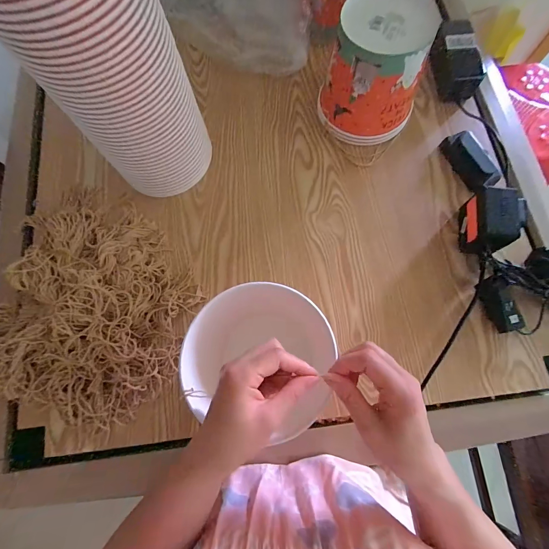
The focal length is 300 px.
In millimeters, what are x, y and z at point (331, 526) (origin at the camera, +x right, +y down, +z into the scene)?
(55, 241, 285)

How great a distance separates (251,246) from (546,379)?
460mm

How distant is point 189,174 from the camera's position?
500 millimetres

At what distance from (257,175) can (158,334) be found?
1.008 feet

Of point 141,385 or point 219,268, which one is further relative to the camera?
point 219,268

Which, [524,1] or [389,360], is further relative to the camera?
[524,1]

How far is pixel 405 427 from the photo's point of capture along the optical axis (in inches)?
9.30

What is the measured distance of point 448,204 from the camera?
0.49 m

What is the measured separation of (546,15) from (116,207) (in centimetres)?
132.0

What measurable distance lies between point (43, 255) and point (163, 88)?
0.963 feet

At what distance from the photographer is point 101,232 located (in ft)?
1.51

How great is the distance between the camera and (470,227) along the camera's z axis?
0.44 meters

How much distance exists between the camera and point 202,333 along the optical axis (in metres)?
0.33

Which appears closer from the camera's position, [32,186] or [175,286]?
[175,286]

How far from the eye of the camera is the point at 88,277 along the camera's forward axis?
40.3 cm

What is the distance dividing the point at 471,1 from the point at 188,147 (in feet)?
3.35

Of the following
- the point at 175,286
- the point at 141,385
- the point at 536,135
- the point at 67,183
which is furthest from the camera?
the point at 536,135

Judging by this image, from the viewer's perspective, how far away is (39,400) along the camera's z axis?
412 mm

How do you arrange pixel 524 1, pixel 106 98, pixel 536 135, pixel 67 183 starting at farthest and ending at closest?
pixel 524 1, pixel 536 135, pixel 67 183, pixel 106 98

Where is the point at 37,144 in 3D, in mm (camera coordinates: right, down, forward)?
(-435, -238, 548)

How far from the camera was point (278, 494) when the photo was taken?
0.34 m

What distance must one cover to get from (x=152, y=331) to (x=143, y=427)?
13.3cm

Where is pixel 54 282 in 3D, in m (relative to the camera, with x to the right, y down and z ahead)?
(-0.303, 0.011, 0.410)
